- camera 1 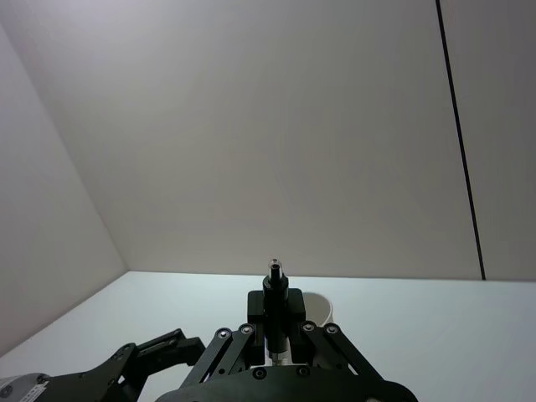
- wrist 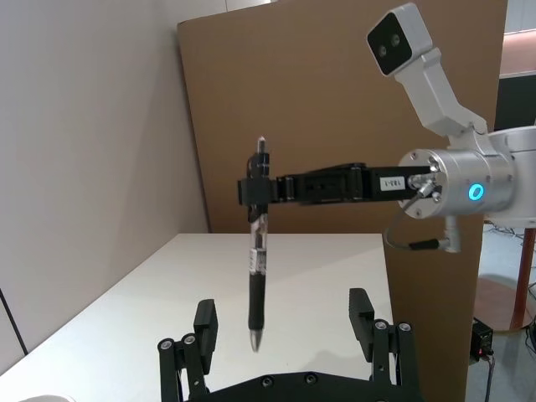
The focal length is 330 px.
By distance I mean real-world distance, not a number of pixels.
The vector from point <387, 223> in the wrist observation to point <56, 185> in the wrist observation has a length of 67 cm.
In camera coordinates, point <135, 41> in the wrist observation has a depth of 69 cm.
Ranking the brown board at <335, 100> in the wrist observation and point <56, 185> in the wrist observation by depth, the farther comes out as the brown board at <335, 100> in the wrist observation.
